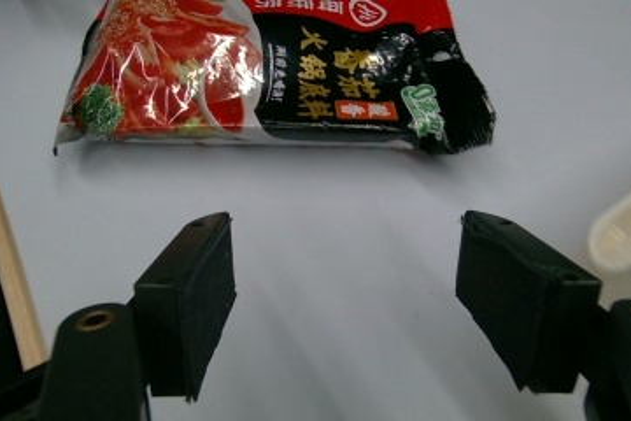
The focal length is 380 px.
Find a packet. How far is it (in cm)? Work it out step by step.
Pixel: (274, 72)
Endpoints: (76, 76), (475, 76)
Apparent size = 475 - 76 = 399 px
Actual size: about 21.6 cm
Distance = focal length * actual size / apparent size = 380 * 21.6 / 399 = 20.6 cm
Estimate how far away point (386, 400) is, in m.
0.155
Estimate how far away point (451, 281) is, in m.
0.186
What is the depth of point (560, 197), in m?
0.222
